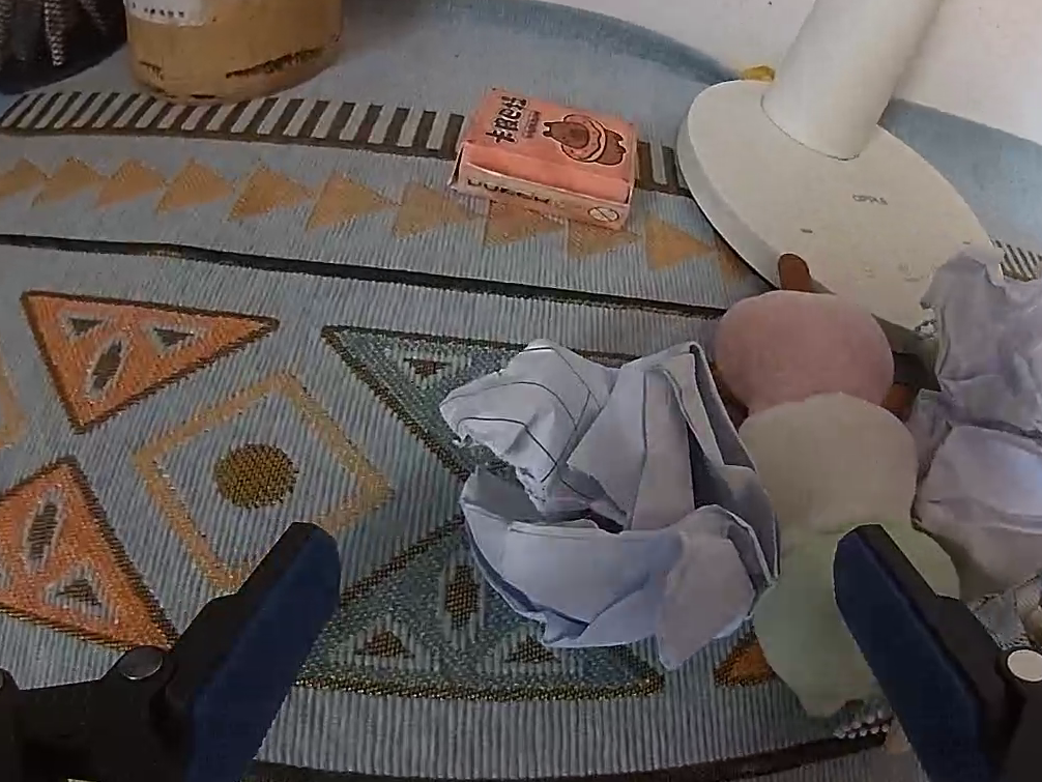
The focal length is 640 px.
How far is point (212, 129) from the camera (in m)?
0.192
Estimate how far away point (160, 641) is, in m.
0.100
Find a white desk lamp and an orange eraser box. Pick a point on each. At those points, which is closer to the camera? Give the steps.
White desk lamp: at (793, 166), depth ≈ 23.6 cm
Orange eraser box: at (546, 156), depth ≈ 19.1 cm
Depths: 19.1 < 23.6
Closer to the camera: orange eraser box
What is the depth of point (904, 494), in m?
0.135
